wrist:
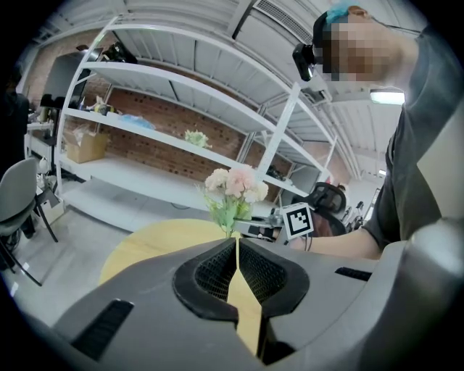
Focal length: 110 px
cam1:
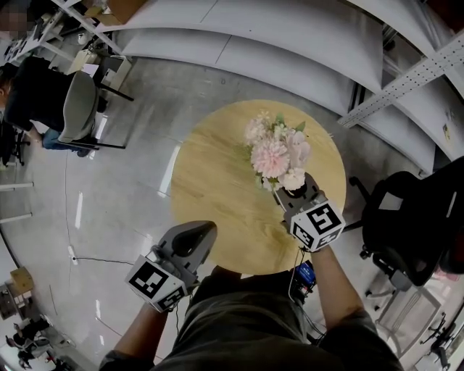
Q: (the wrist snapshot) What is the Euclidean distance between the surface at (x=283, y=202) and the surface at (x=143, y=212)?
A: Just about 2.01 m.
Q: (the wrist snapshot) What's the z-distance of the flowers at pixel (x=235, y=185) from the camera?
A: It's about 0.23 m away.
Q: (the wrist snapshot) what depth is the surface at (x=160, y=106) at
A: Approximately 0.98 m.
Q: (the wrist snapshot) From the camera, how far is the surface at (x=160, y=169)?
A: 1.21 m.
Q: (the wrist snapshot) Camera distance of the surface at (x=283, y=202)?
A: The camera is 1.78 m from the surface at (x=283, y=202).
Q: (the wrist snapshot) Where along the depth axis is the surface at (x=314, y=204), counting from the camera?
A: It's roughly 0.57 m from the lens.
